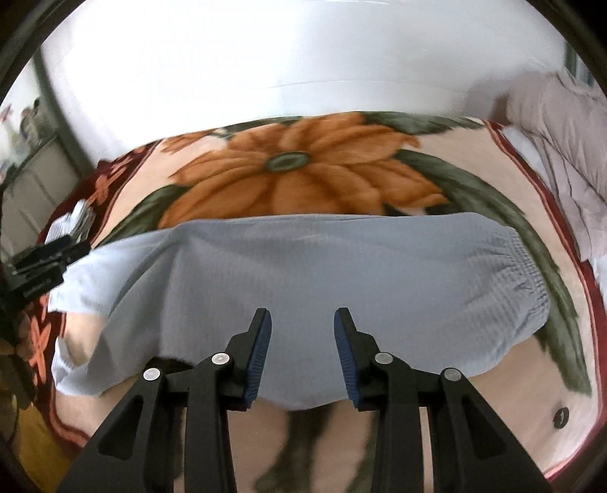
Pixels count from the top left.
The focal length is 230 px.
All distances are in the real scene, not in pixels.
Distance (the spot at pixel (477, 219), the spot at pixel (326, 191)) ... 20.0 cm
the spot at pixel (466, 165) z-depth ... 32.5 cm
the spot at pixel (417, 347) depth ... 17.1 cm
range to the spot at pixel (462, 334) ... 16.9 cm
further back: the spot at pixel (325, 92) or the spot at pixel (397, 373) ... The spot at pixel (325, 92)
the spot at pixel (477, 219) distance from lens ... 21.6 cm
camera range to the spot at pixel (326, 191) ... 30.6 cm
